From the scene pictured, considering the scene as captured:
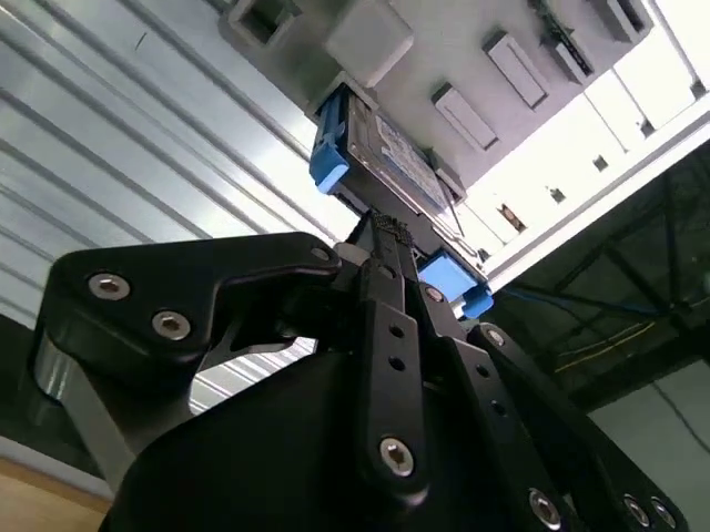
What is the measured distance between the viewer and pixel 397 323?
95mm

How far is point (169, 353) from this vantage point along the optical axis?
0.067m

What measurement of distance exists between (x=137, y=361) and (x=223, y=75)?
30.1 cm

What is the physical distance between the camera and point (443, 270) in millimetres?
219

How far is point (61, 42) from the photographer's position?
306mm

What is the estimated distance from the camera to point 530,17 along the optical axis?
0.949ft

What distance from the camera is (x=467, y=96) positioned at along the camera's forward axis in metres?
0.316

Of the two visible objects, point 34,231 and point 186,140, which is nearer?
point 186,140

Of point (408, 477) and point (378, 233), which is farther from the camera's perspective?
point (378, 233)

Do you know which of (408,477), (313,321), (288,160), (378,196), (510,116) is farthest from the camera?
(288,160)

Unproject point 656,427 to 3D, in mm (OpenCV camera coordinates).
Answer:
(1034, 558, 1483)

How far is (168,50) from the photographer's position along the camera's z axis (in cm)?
30.9

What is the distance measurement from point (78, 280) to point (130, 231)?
0.357 meters

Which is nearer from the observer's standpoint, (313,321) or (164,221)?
(313,321)

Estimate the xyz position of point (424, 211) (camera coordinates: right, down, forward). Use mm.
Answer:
(34, -25, 211)

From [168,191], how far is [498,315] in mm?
1267

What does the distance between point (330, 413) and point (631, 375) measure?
1778mm

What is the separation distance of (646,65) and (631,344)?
1.453 metres

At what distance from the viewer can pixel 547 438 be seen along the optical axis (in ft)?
0.319

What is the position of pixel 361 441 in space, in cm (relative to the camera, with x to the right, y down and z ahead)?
(0.1, 2.5, 6.3)

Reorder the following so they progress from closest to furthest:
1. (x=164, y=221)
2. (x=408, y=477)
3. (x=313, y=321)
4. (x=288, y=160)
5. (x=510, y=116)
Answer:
(x=408, y=477) → (x=313, y=321) → (x=510, y=116) → (x=288, y=160) → (x=164, y=221)

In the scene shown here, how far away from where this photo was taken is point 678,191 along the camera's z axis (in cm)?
122.8

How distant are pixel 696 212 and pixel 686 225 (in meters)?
0.045
